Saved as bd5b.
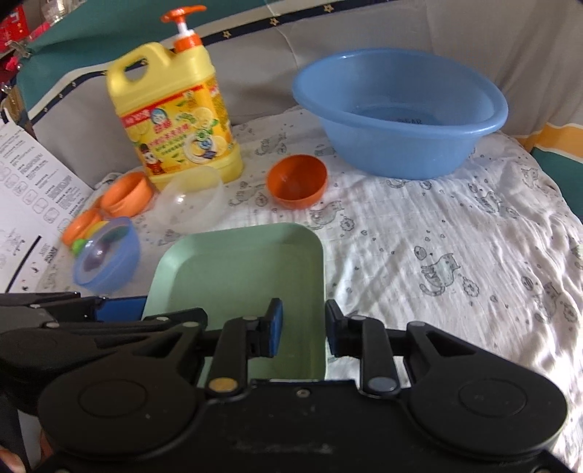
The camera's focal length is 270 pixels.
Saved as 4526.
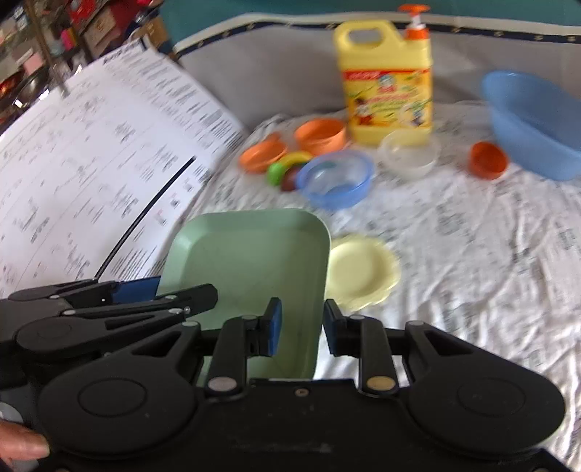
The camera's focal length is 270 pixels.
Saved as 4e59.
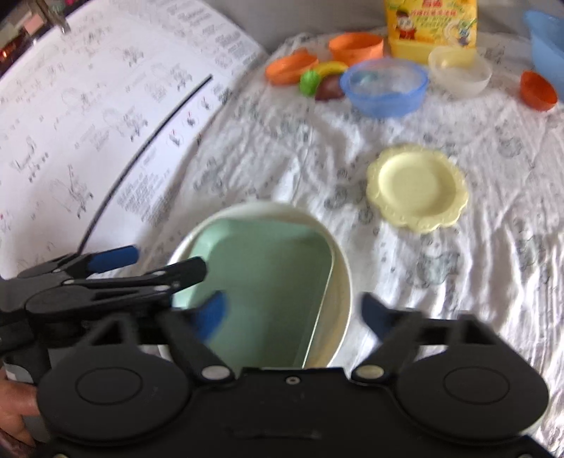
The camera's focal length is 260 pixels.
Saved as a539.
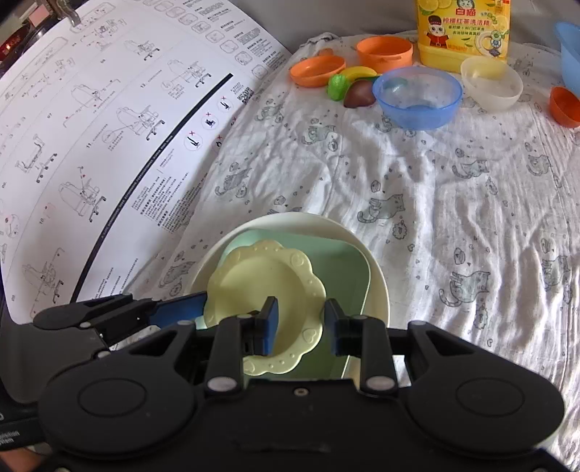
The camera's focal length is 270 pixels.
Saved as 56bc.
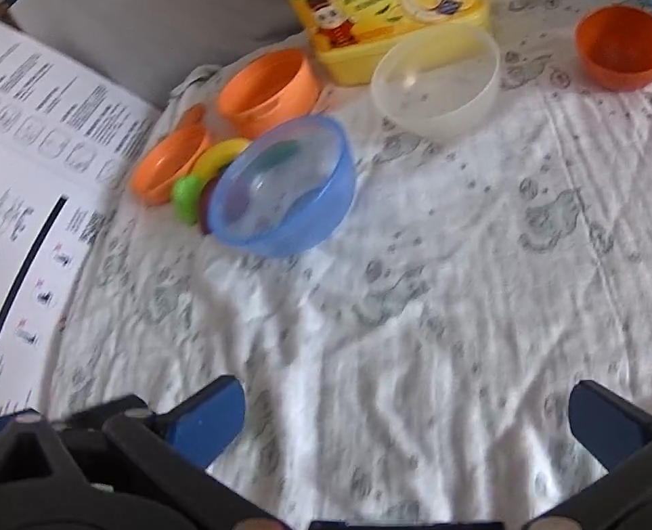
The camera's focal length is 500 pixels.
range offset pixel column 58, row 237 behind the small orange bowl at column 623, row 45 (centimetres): 24
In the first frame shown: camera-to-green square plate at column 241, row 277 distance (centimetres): 18
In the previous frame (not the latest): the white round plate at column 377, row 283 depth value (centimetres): 19
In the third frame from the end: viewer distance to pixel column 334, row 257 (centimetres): 20
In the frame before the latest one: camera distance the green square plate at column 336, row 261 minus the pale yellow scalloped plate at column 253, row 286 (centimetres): 4
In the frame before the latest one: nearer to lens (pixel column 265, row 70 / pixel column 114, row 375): pixel column 114, row 375
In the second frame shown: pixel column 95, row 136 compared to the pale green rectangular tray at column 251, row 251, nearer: pale green rectangular tray at column 251, row 251
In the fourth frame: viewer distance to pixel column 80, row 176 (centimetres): 29
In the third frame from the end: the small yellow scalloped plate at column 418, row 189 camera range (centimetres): 22
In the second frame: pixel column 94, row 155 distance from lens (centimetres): 41
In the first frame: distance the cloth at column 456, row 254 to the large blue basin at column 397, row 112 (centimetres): 28
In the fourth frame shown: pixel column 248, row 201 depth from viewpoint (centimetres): 30
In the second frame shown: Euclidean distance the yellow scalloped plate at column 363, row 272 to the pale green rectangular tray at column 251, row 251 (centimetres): 16
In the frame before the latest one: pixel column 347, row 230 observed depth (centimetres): 22
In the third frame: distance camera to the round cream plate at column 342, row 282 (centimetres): 19
